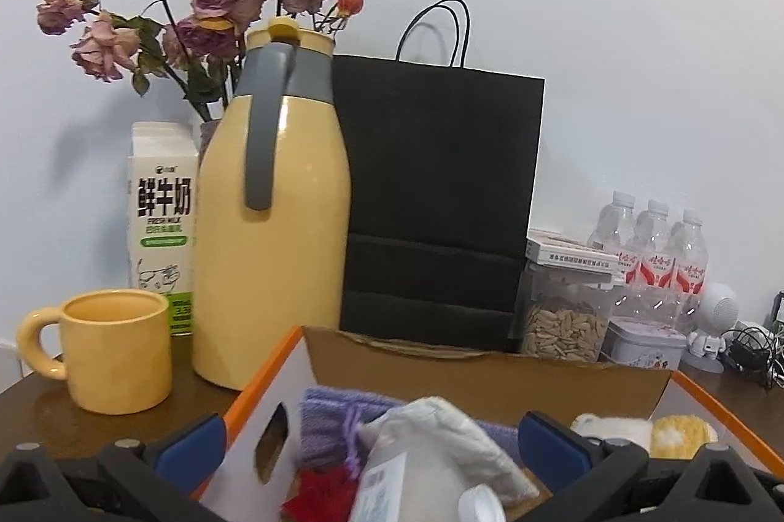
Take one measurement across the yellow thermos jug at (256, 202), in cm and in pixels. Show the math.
True size ≈ 12.6 cm
Edge pixels: (197, 199), (349, 208)
Apparent size = √((349 − 197)² + (208 − 199)²) = 152 px
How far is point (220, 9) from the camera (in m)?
0.340
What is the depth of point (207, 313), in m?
0.365
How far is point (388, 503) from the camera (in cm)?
16.9
